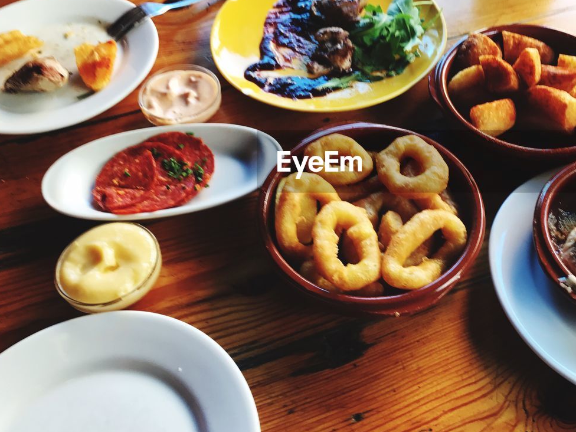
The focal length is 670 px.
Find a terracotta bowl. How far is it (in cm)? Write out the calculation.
Location: (394, 298)
Opposite edges: (258, 217), (483, 233)
Span in the image = sqrt((483 - 258)**2 + (233 - 217)**2) = 226 px
Actual span ~ 14.1 cm
Distance = focal length * actual span / span in the image = 670 * 14.1 / 226 = 41.8 cm
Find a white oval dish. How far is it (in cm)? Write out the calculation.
Location: (223, 187)
Opposite edges: (42, 185), (275, 155)
Span in the image = sqrt((275 - 42)**2 + (185 - 155)**2) = 235 px
Actual span ~ 17.3 cm
Distance = focal length * actual span / span in the image = 670 * 17.3 / 235 = 49.3 cm
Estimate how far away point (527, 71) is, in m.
0.497
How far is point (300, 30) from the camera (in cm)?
62.6
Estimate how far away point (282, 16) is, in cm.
63.6
